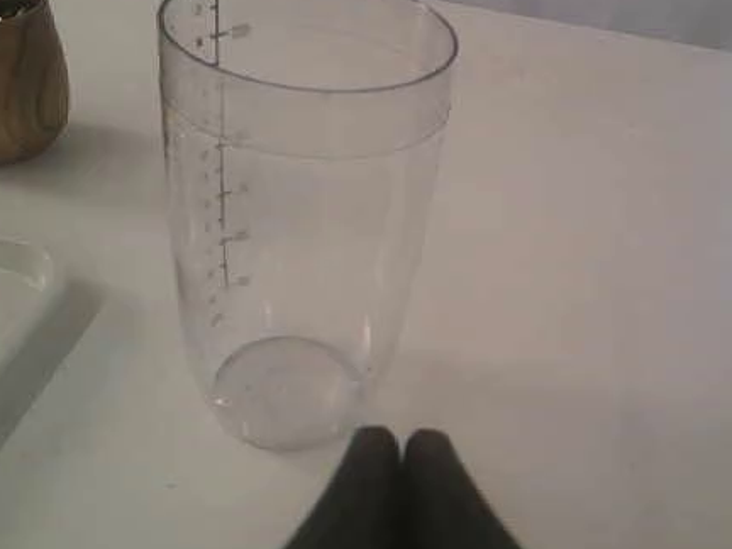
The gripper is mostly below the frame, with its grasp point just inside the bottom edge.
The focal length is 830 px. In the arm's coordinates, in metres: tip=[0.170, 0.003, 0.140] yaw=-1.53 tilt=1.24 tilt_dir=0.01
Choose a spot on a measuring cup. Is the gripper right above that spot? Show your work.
Measuring cup: at (299, 200)
Spot straight below the gripper: below the image
Offset right in the image ≈ -0.025 m
Offset up in the image ≈ 0.124 m
Image right, in the arm's axes = (cos(yaw), sin(yaw)) = (cos(-1.53), sin(-1.53)) = (0.041, -0.999)
Image up, in the arm's axes = (-sin(yaw), cos(yaw)) = (0.999, 0.041)
Move = offset right · image right + offset up · image up = -0.025 · (0.041, -0.999) + 0.124 · (0.999, 0.041) = (0.123, 0.030) m
Goal = tip + move = (0.170, 0.003) + (0.123, 0.030) = (0.293, 0.033) m
Distance to move = √(0.123² + 0.030²) = 0.127 m
Lined up (within 0.02 m)? 0.127 ≥ 0.02, so no
